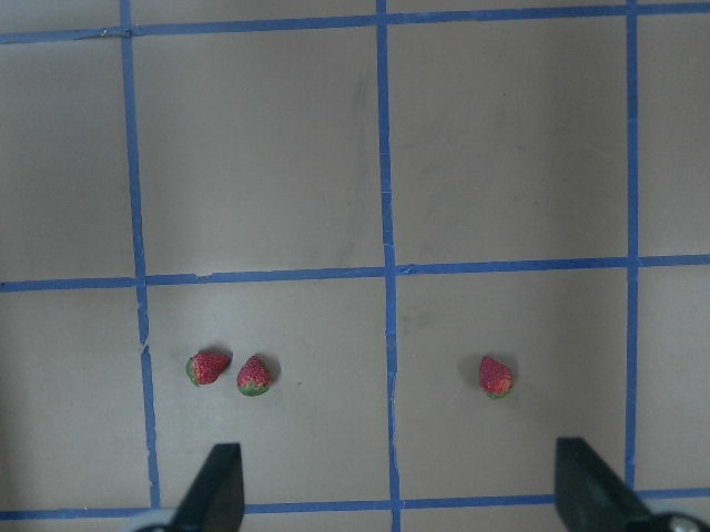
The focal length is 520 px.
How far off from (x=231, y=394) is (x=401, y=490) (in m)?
0.20

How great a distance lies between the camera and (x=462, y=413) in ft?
1.69

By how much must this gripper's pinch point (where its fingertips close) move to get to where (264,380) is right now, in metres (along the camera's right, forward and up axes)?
(-0.100, 0.329, -0.050)

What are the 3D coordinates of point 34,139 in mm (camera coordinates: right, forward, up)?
(-310, 495, 124)

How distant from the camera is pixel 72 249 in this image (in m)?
0.50

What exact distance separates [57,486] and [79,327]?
16.7 centimetres

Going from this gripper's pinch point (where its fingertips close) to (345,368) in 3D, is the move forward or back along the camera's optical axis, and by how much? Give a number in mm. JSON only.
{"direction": "forward", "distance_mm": 351}

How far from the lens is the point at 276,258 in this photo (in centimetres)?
50.3

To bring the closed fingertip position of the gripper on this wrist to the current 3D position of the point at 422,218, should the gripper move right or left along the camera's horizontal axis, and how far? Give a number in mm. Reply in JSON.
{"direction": "right", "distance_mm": 51}

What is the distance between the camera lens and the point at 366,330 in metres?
0.51

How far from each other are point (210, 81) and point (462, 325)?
0.34 m

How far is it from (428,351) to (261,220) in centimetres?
20.9

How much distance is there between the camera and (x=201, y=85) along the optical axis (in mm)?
491

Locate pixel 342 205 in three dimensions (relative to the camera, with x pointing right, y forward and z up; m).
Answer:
(-0.014, 0.499, 0.060)

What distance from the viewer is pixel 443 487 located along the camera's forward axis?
1.706 feet

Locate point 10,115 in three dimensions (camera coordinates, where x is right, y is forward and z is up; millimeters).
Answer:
(-333, 494, 147)

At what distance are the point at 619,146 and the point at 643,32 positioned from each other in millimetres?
108

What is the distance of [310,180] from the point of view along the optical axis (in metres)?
0.50

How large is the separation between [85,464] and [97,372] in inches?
3.81

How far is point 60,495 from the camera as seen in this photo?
0.52m

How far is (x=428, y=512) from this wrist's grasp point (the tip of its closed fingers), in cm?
41.4

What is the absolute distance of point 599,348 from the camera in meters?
0.51
